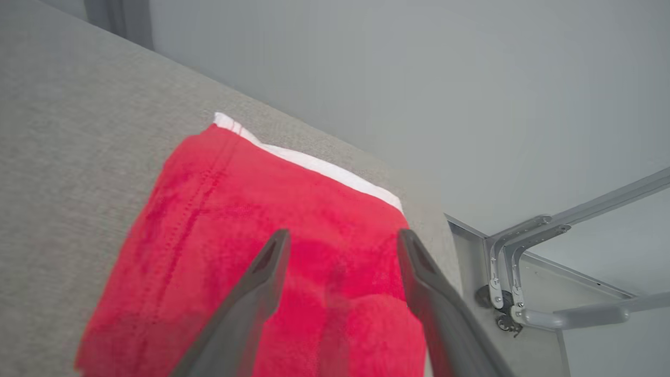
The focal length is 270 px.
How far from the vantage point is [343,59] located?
0.47 m

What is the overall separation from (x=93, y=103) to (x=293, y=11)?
0.36m

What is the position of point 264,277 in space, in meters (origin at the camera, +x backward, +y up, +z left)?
(-0.079, -0.027, 0.021)

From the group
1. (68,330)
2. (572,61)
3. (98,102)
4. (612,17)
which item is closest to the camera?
(68,330)

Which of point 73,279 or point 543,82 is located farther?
point 543,82

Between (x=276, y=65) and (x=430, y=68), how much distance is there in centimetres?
26.9

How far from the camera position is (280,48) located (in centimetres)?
47.5

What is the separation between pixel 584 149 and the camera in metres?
0.51

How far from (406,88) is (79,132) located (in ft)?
1.51

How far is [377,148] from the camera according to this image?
611 millimetres

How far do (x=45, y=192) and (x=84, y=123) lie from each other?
47 millimetres

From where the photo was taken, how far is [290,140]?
22.1cm

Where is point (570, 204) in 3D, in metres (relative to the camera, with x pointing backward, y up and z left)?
(-0.633, -0.040, -0.579)

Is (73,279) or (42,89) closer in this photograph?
(73,279)

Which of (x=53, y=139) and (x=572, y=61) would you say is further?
(x=572, y=61)

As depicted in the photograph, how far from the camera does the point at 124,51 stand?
194 mm

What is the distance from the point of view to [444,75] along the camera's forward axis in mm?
462

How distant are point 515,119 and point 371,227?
18.34 inches

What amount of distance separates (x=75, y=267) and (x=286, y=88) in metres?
0.48

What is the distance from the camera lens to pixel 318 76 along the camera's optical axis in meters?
0.50

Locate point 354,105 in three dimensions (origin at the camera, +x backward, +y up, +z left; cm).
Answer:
(-53.6, 16.2, -3.8)

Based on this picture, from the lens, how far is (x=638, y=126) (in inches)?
17.86

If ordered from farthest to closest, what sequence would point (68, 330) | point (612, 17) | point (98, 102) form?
point (612, 17) > point (98, 102) > point (68, 330)
